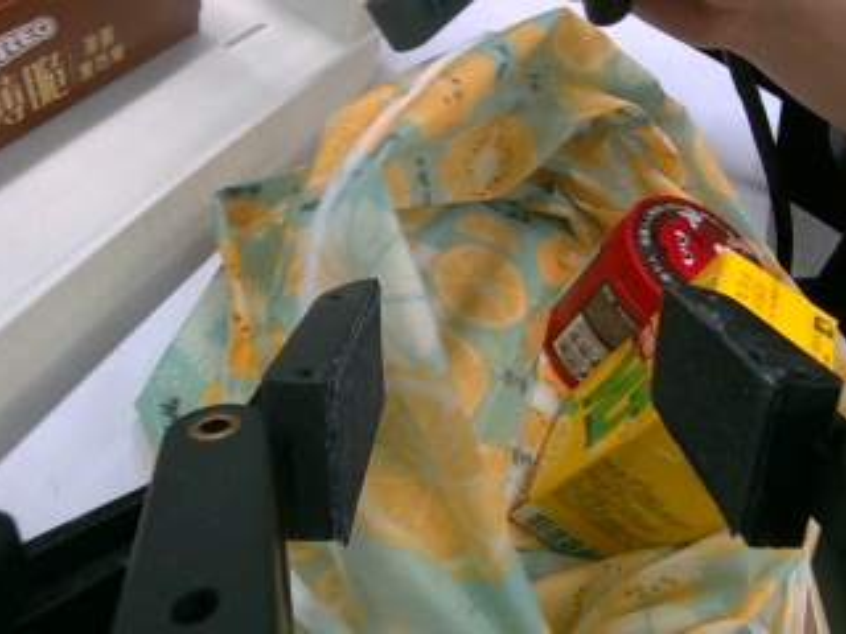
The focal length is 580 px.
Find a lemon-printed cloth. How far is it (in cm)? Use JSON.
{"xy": [479, 170], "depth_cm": 26.0}
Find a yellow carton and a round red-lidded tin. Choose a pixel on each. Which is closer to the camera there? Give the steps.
Yellow carton: at (617, 497), depth ≈ 17.2 cm
Round red-lidded tin: at (670, 236), depth ≈ 21.8 cm
Comparison: 17.2 < 21.8
Answer: yellow carton
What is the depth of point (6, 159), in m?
0.23
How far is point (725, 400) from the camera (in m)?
0.08
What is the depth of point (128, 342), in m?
0.21
